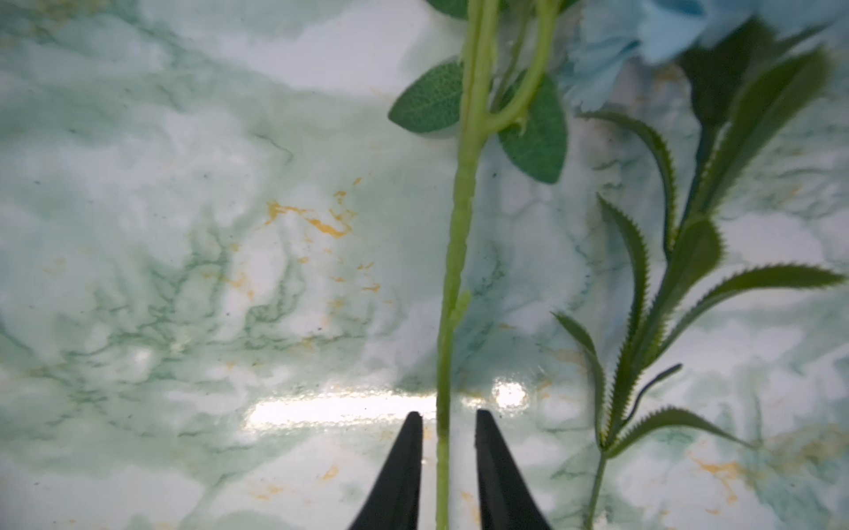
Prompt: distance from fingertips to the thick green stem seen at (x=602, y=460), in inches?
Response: 2.9

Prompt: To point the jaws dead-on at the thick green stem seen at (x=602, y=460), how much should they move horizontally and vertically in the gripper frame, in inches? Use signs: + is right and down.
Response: (2.5, 1.3)

